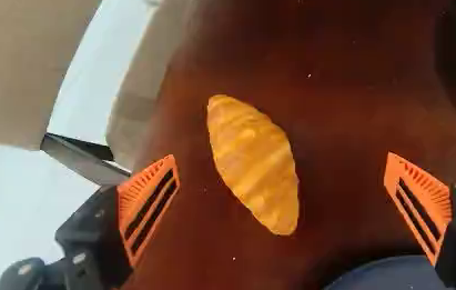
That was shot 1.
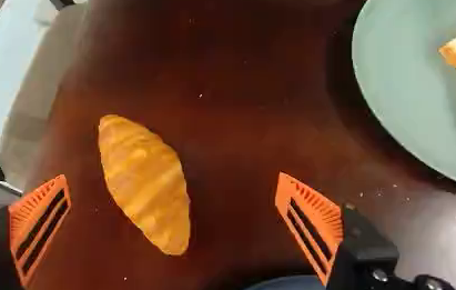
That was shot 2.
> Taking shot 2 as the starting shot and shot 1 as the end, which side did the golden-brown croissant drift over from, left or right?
Left
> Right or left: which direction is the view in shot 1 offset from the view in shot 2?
Left
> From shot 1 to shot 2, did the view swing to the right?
Yes
